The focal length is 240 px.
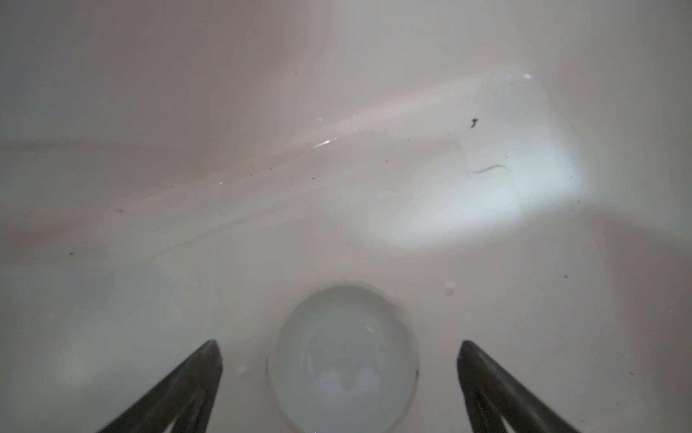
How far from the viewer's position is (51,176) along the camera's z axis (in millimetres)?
123

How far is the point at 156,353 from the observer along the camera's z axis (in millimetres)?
121

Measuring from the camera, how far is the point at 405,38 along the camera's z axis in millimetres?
127

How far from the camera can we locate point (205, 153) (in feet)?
0.40

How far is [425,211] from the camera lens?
4.97 inches

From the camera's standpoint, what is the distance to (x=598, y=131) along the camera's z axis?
129 mm

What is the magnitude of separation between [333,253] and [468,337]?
8.1 centimetres

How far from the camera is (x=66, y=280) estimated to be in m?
0.12

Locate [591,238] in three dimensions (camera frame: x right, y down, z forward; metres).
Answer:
(0.136, 0.011, 0.129)

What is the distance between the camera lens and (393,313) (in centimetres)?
12.4

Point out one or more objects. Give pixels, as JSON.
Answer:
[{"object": "small white round dish", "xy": [342, 360]}]

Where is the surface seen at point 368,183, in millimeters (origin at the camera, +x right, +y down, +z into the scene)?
(16, -16, 125)

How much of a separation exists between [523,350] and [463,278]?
47mm

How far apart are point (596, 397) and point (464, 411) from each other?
2.85 inches
